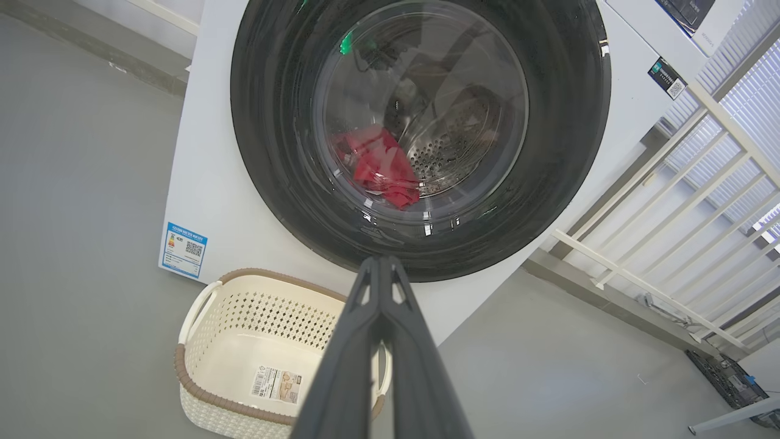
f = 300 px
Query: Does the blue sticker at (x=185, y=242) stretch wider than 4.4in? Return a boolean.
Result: false
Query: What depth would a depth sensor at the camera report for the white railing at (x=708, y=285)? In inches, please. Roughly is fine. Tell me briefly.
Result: Roughly 52in from the viewpoint.
